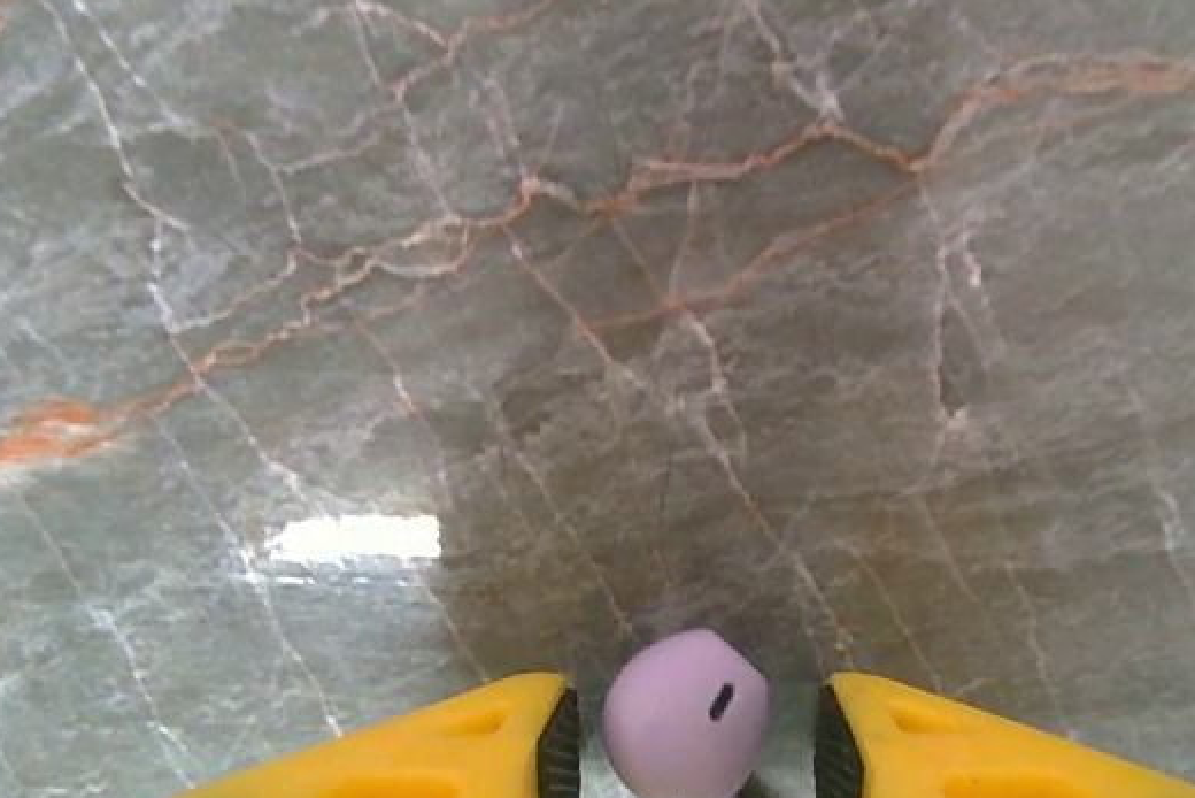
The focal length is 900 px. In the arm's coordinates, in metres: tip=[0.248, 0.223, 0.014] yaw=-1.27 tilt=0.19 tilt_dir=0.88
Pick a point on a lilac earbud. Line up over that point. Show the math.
Lilac earbud: pixel (690, 704)
Where the gripper would land: (699, 714)
Gap right in the picture ≈ 0.000 m
Gap up in the picture ≈ 0.006 m
Picture right, in the arm's axes = (cos(yaw), sin(yaw)) = (cos(-1.27), sin(-1.27)) = (0.296, -0.955)
Picture up, in the arm's axes = (-sin(yaw), cos(yaw)) = (0.955, 0.296)
Move = gap right × picture right + gap up × picture up = 0.000 × (0.296, -0.955) + 0.006 × (0.955, 0.296) = (0.006, 0.002) m
New position = tip + move = (0.248, 0.223) + (0.006, 0.002) = (0.254, 0.225) m
Length of the move = √(0.006² + 0.002²) = 0.006 m
Lined up already (within 0.02 m)? 0.006 < 0.02, so yes
